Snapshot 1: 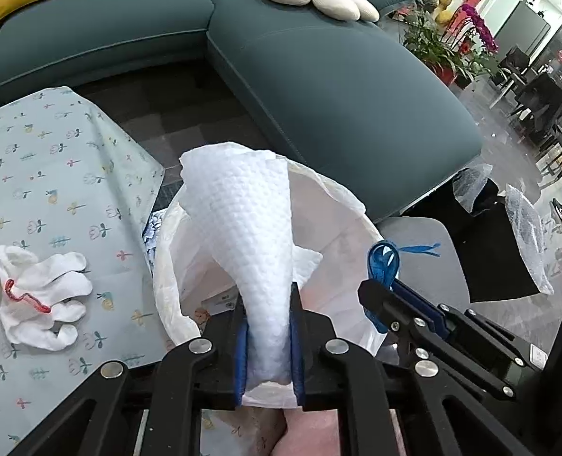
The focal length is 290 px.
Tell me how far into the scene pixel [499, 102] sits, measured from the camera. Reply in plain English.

It's 3119mm away.

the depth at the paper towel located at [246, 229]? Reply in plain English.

Around 106mm.

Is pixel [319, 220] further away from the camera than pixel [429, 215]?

No

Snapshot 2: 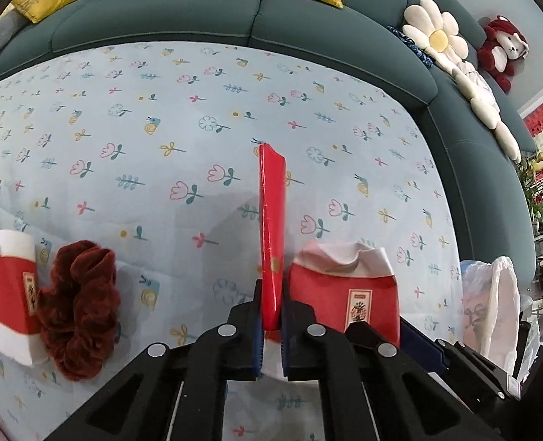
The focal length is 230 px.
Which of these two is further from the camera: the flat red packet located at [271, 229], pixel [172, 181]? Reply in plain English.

Pixel [172, 181] is the more distant one.

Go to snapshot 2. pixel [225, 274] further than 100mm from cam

Yes

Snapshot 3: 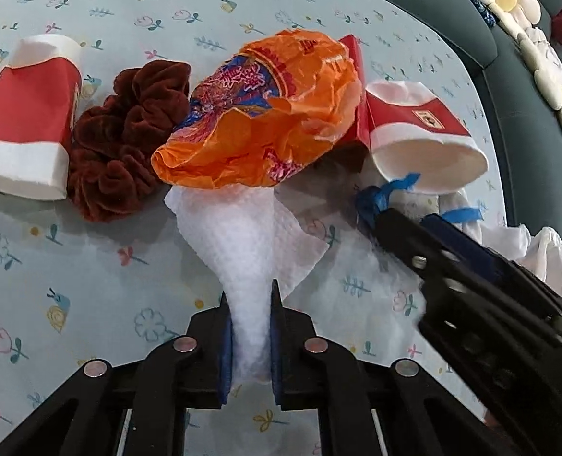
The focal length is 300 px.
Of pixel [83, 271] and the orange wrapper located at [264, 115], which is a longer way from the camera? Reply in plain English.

Looks like pixel [83, 271].

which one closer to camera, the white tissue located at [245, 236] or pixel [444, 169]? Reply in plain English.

That would be the white tissue located at [245, 236].

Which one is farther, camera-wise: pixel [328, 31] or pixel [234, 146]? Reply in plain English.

Pixel [328, 31] sits farther back.

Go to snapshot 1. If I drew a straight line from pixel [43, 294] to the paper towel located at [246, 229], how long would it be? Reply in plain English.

Straight line: 235mm.

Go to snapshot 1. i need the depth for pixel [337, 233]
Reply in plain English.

It's roughly 375mm from the lens.

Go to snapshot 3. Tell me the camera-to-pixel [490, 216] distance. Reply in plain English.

Somewhere near 257mm.

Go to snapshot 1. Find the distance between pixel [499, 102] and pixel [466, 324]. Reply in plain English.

My estimate is 4706mm.

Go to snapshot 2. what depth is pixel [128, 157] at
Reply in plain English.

Around 151mm.

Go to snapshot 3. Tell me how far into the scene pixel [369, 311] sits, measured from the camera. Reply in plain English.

It's roughly 178mm from the lens.

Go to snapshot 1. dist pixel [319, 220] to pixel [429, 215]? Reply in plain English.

Roughly 616mm.

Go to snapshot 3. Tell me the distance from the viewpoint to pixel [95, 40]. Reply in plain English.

147mm.

